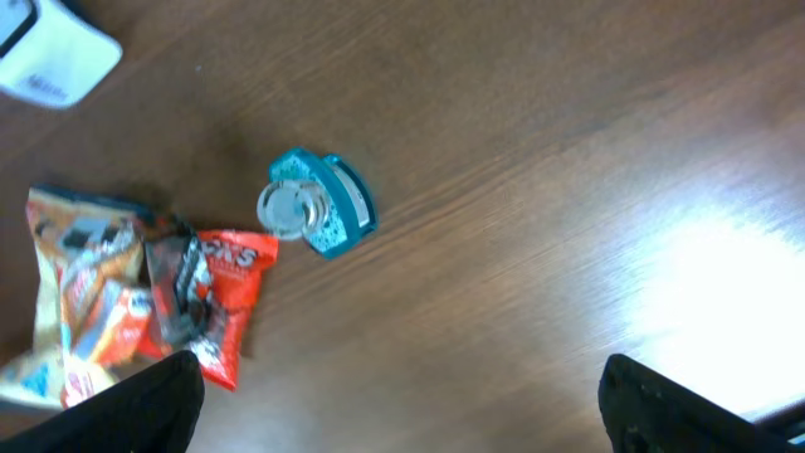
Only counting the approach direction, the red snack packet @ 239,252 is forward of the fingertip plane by 10.3 inches.
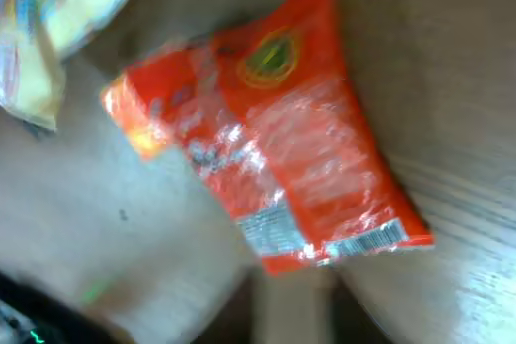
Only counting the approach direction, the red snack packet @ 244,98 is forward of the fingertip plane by 3.5 inches.
